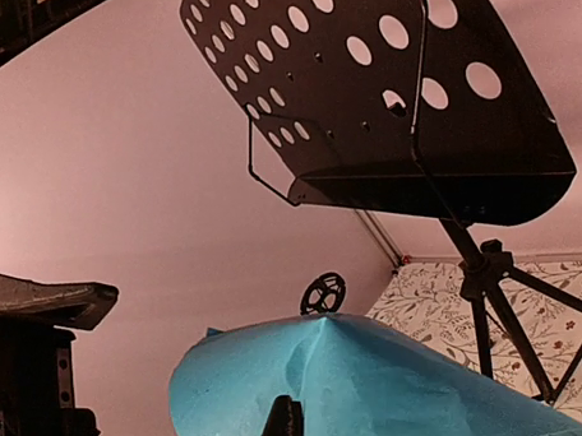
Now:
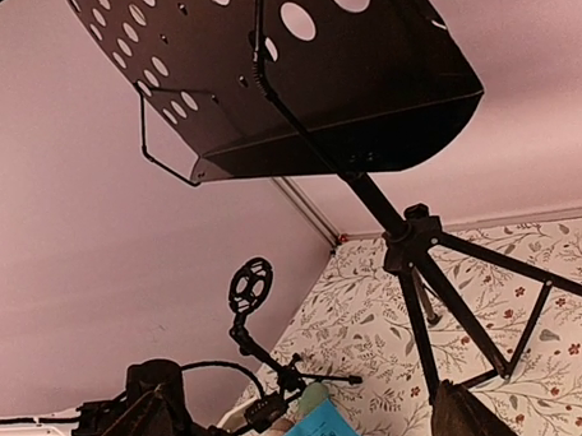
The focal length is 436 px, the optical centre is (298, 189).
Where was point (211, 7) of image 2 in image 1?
[349, 63]
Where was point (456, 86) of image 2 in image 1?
[555, 164]
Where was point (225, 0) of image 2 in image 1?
[366, 61]
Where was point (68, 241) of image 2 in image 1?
[148, 240]
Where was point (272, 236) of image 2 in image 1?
[340, 252]
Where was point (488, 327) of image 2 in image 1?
[539, 355]
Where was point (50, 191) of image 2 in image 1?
[135, 191]
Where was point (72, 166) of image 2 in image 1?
[157, 169]
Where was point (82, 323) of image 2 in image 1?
[153, 318]
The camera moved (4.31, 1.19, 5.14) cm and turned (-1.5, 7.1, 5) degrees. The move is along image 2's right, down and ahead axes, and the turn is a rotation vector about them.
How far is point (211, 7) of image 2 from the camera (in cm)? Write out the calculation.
In image 1: (349, 63)
Lens distortion: too large to triangulate
Depth by eye ~ 23.9 cm
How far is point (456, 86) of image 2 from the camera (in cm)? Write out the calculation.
In image 1: (555, 164)
Lens distortion: too large to triangulate
Depth by eye ~ 16.0 cm
